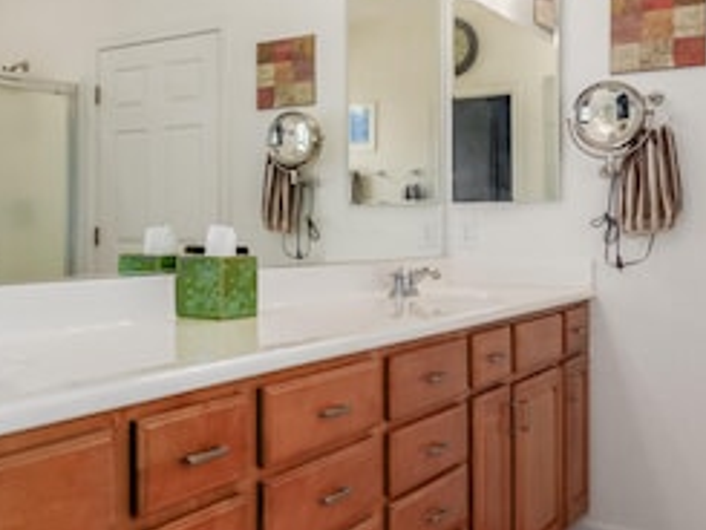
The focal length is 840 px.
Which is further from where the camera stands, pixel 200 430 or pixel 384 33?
pixel 384 33

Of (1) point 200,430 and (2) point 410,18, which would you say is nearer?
(1) point 200,430

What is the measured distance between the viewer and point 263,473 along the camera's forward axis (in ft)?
4.67

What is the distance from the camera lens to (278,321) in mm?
1971

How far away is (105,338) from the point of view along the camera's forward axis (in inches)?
63.1

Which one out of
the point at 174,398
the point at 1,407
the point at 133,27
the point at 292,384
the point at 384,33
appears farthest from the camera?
the point at 384,33

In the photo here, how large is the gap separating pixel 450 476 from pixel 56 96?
1249 millimetres

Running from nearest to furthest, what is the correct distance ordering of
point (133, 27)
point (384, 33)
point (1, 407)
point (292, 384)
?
point (1, 407) → point (292, 384) → point (133, 27) → point (384, 33)

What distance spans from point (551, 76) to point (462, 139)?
389mm

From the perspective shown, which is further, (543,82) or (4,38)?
(543,82)

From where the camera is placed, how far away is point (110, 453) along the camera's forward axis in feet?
3.66

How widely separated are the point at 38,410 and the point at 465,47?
8.22 feet

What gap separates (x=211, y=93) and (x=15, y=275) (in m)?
0.73

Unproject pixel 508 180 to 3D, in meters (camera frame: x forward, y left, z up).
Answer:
(3.10, -0.54, 0.31)

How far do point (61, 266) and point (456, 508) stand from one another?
1.09m

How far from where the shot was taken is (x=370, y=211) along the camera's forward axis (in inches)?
108

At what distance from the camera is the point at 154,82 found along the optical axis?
190 centimetres

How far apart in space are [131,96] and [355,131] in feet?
3.14

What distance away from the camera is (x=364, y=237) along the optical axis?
8.90 ft

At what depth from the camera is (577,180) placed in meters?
3.00

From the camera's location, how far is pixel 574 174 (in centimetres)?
300

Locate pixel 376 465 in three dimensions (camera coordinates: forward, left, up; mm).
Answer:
(1747, -37, -403)

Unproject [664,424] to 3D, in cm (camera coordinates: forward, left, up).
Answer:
(294, -100, -52)
